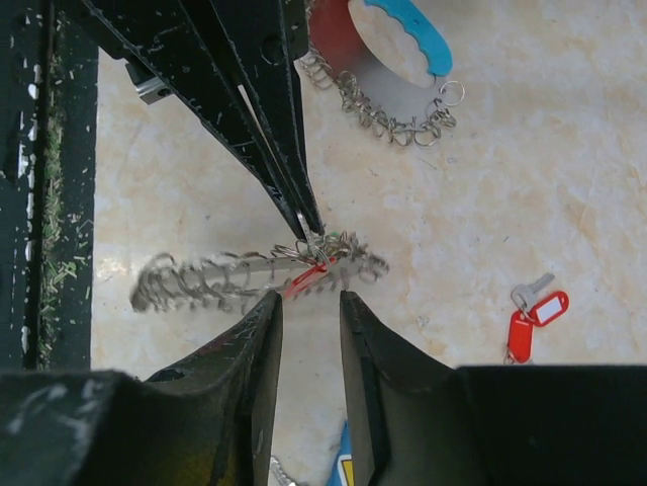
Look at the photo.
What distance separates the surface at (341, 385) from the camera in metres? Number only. 0.324
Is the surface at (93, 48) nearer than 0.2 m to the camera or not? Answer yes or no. No.
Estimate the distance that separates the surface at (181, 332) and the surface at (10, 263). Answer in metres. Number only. 0.132
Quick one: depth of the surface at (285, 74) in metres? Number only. 0.129
